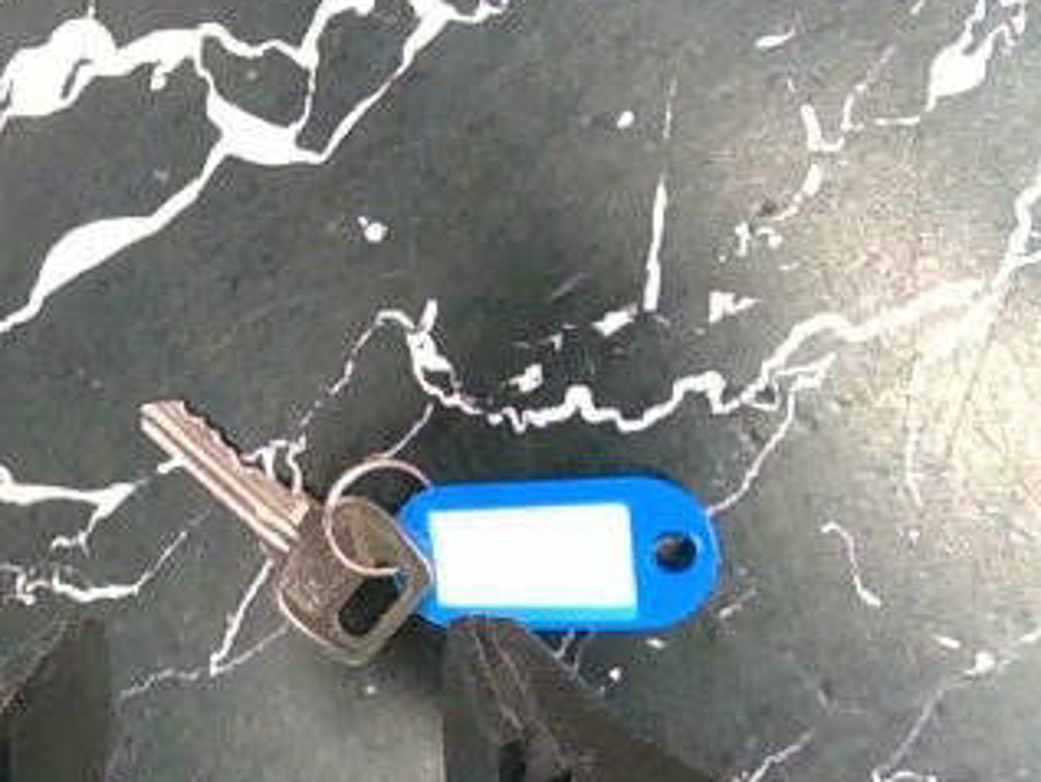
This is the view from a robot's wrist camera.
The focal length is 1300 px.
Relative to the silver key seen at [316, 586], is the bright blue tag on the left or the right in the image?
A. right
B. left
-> A.
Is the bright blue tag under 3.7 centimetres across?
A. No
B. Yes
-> B.
